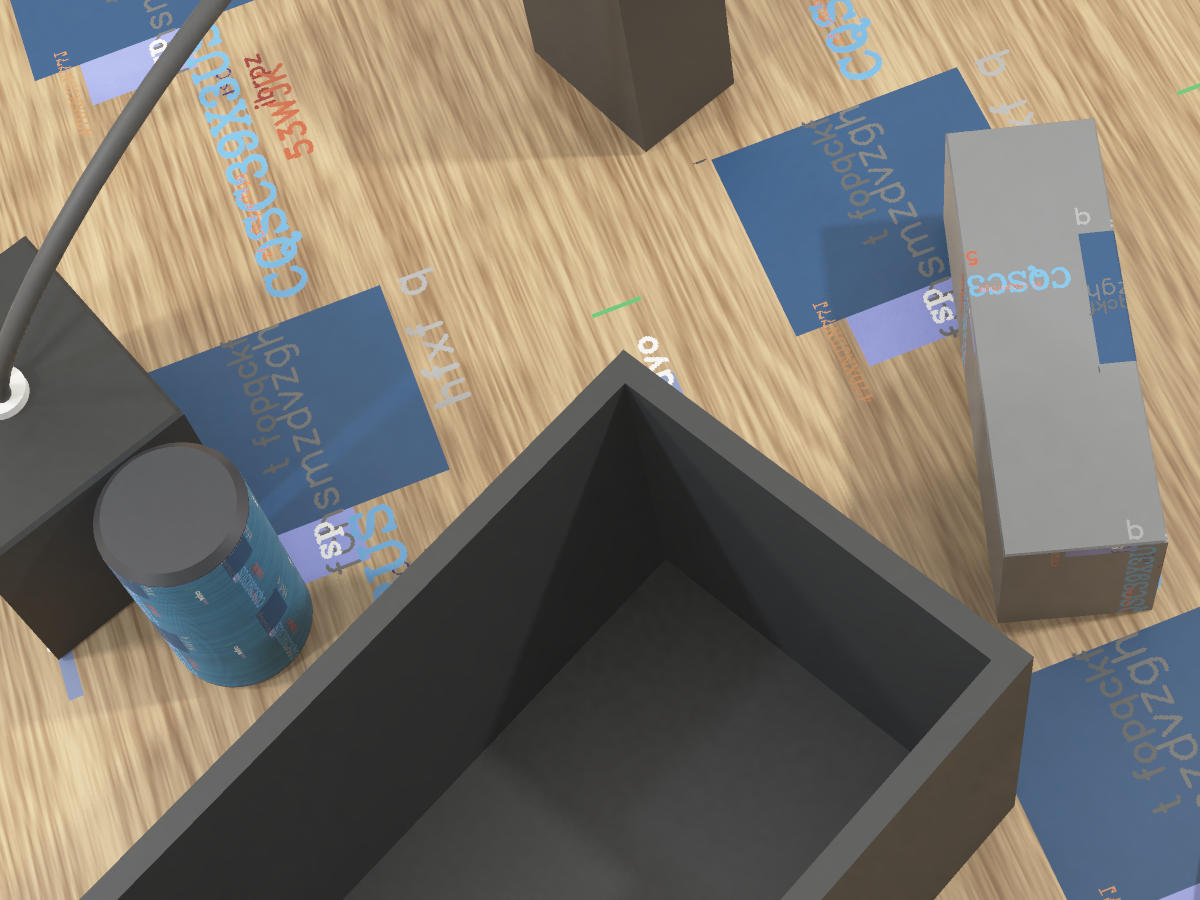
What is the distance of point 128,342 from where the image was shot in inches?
44.23

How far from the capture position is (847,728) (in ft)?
3.234

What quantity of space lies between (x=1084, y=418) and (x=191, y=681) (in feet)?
1.359

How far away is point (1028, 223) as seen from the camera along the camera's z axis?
1008 mm

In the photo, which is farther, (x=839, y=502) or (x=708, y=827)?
(x=839, y=502)

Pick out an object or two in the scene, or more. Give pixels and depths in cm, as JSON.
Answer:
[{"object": "can", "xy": [203, 563], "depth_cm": 92.6}]

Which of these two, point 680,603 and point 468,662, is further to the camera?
point 680,603

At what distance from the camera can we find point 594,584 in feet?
3.230

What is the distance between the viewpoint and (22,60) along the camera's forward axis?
3.977 feet

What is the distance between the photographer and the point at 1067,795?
3.162ft

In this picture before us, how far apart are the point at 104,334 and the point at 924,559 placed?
37.7 centimetres

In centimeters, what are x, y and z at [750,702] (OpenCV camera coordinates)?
(6.6, 11.0, 99.6)

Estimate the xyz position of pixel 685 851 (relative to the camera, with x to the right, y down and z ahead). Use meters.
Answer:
(0.036, 0.171, 0.970)

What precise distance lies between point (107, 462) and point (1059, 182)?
435 millimetres

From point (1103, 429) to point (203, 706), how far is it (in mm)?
416

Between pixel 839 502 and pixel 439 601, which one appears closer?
pixel 439 601

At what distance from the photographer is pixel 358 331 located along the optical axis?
111.0 cm

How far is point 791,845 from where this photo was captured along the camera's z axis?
0.965 meters
